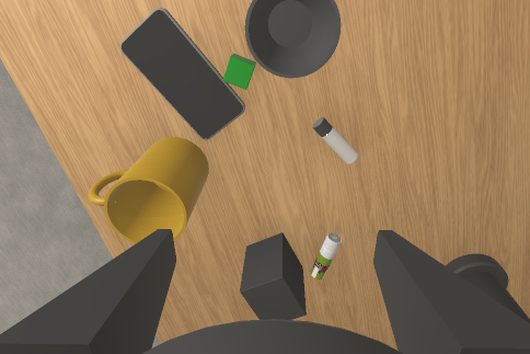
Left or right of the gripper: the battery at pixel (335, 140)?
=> right
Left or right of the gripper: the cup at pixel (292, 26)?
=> right
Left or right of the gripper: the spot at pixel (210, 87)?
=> left
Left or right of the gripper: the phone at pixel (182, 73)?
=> left
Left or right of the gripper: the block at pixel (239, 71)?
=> left
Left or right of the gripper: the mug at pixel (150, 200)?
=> left
